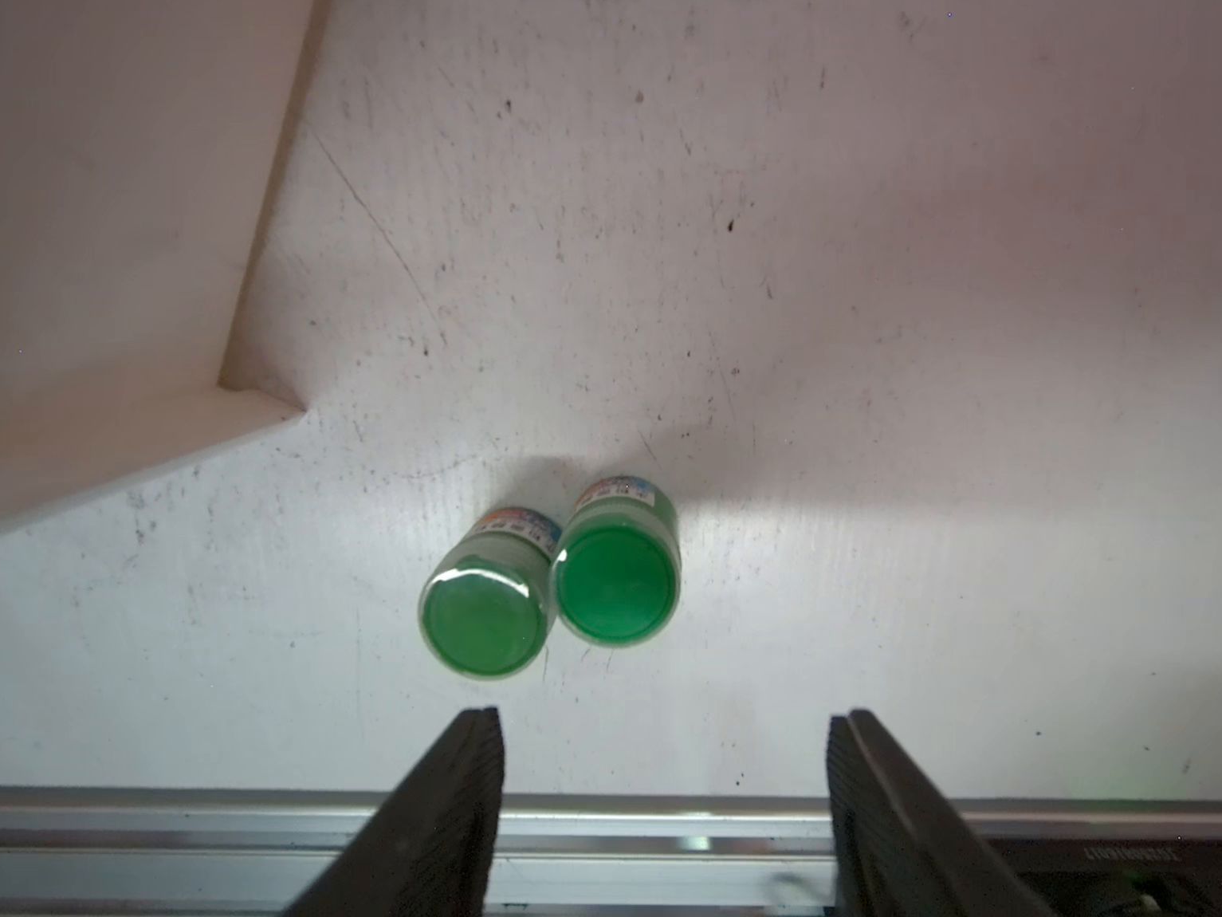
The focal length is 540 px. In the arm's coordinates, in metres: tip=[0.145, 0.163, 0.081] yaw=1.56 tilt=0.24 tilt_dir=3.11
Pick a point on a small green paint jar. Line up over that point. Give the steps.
Small green paint jar: pixel (618, 552)
Going straight down, the gripper lands at: (678, 607)
Offset right in the picture ≈ -0.015 m
Offset up in the picture ≈ 0.015 m
Picture right, in the arm's axes = (cos(yaw), sin(yaw)) = (cos(1.56), sin(1.56)) = (0.011, 1.000)
Picture up, in the arm's axes = (-sin(yaw), cos(yaw)) = (-1.000, 0.011)
Move = offset right × picture right + offset up × picture up = -0.015 × (0.011, 1.000) + 0.015 × (-1.000, 0.011) = (-0.015, -0.015) m
Target = tip + move = (0.145, 0.163) + (-0.015, -0.015) = (0.130, 0.148) m
Length of the move = √((-0.015)² + (-0.015)²) = 0.021 m
Lined up to begin with (within 0.02 m)? 0.021 ≥ 0.02, so no
